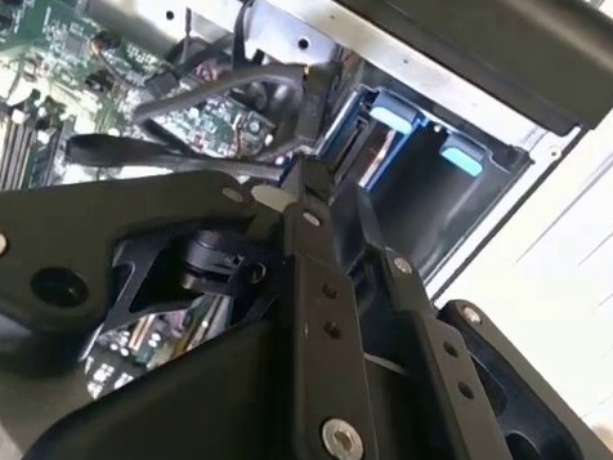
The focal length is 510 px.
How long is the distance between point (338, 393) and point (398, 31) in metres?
0.128

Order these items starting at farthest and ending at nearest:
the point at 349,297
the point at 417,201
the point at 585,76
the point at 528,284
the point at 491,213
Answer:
the point at 528,284 → the point at 417,201 → the point at 491,213 → the point at 585,76 → the point at 349,297

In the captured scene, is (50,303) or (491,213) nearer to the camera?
(50,303)

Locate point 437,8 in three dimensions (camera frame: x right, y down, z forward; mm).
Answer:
(41, -69, 156)

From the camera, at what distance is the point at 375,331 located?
0.110 m

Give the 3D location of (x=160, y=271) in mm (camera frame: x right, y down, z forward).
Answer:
(-29, 8, 102)

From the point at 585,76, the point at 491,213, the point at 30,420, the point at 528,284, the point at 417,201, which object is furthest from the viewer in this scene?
the point at 528,284

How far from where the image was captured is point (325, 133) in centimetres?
19.8

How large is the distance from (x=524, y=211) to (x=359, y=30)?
0.831 ft

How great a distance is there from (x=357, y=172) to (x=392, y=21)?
6.6cm

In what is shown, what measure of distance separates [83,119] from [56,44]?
0.052m

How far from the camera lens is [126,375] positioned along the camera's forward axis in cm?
46.8

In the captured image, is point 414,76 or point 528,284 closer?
point 414,76

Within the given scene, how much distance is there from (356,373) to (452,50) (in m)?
0.124

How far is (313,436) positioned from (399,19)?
5.38 inches

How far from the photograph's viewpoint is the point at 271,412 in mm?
72

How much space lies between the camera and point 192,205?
0.322 ft

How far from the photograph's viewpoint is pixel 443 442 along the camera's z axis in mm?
73

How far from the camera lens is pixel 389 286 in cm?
11.3

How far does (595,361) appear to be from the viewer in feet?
1.404

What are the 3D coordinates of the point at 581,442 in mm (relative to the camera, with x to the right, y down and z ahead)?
(47, 37, 88)

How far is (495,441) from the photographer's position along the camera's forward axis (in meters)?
0.075

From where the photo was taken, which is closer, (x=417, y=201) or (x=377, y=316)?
(x=377, y=316)
